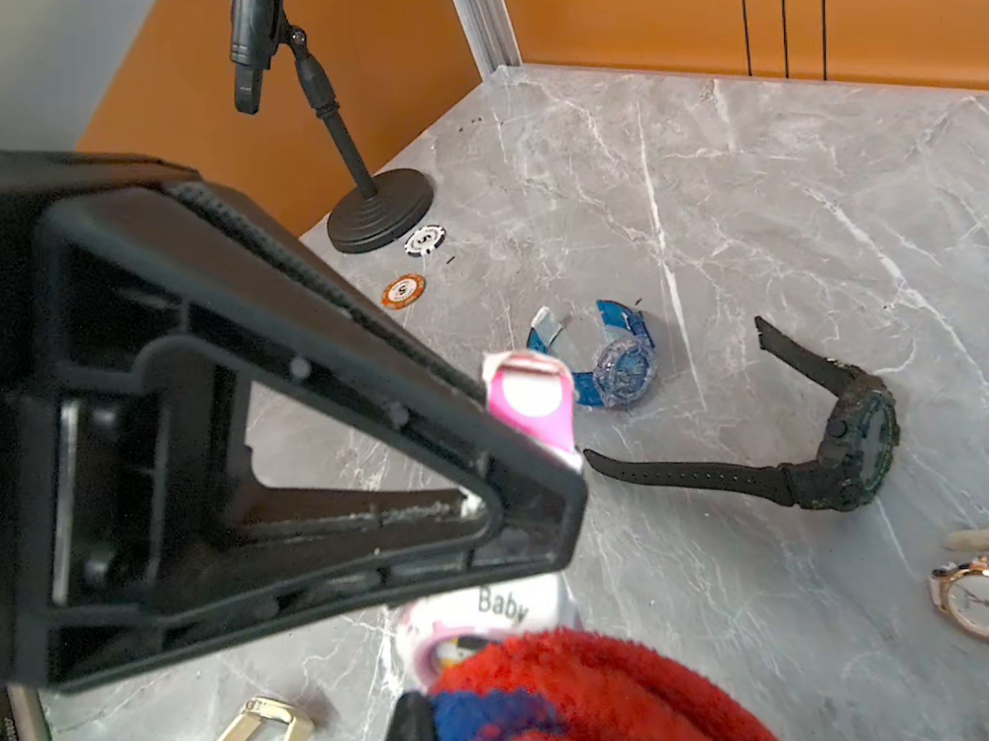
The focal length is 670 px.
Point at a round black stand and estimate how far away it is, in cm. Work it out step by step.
Location: (364, 222)
Edge pixels: (331, 242), (429, 179)
Size in the image = √((429 − 331)² + (242 − 179)²) = 117 px
True size ≈ 11.4 cm
Depth = focal length × true size ÷ size in the image = 670 × 11.4 ÷ 117 = 65.3 cm
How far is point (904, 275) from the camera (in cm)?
40.0
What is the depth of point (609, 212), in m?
0.55
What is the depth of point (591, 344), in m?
0.46
